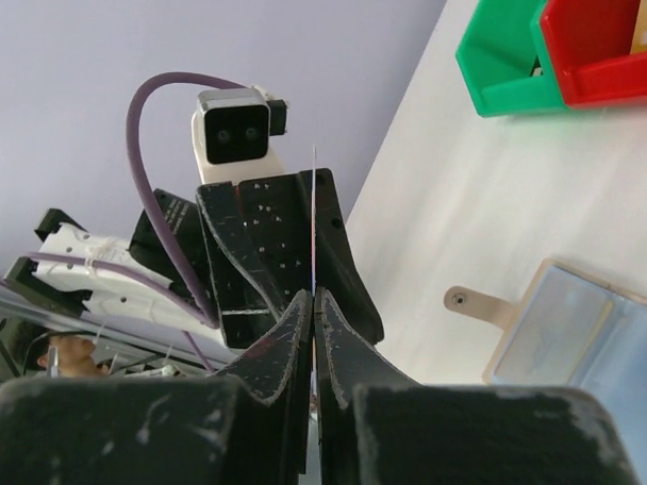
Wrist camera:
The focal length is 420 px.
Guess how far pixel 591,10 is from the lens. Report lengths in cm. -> 27.5 cm.
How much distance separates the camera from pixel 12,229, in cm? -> 76.0 cm.
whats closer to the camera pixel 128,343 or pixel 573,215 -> Pixel 573,215.
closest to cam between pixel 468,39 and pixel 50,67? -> Pixel 468,39.
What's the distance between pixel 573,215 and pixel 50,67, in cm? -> 80.9 cm.
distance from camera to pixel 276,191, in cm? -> 25.8 cm.
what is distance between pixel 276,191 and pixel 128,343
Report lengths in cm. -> 71.0 cm.
